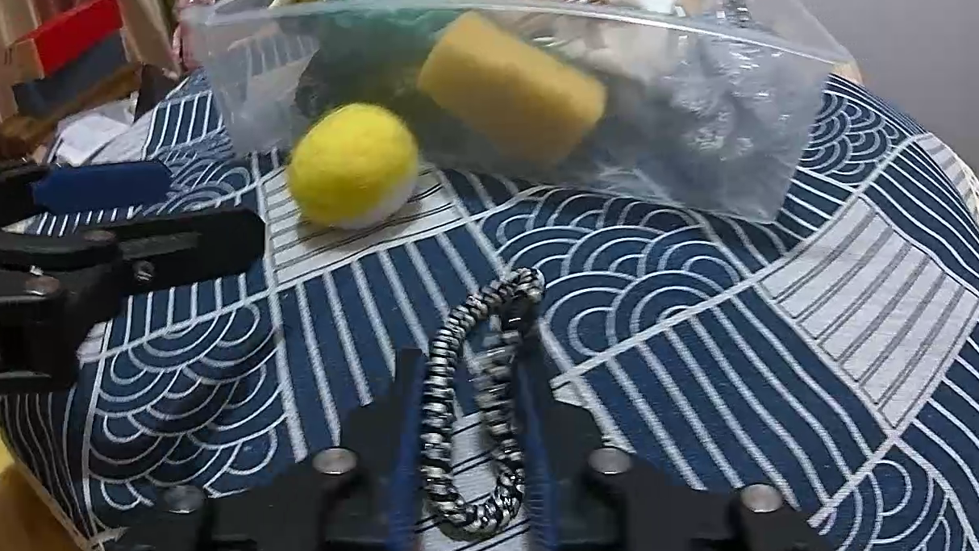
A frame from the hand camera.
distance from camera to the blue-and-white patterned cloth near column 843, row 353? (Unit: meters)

I'd say 0.118 meters.

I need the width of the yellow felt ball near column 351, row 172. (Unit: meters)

I'd put it at 0.047 meters.

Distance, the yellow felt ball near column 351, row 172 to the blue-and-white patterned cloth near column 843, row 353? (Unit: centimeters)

That's roughly 16.8 centimeters.

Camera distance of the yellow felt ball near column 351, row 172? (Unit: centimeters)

It's roughly 15.7 centimeters from the lens.

